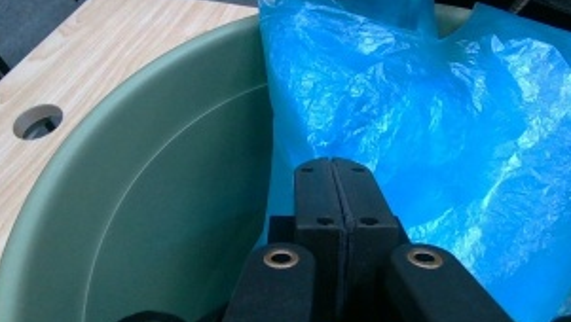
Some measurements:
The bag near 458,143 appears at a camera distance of fourteen centimetres.
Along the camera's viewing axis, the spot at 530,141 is fourteen centimetres out.
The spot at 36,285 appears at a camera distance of eleven centimetres.
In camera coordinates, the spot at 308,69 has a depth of sixteen centimetres.
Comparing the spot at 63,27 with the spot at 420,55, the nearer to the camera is the spot at 420,55.
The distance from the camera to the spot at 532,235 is twelve centimetres.
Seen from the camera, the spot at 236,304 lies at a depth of six centimetres.
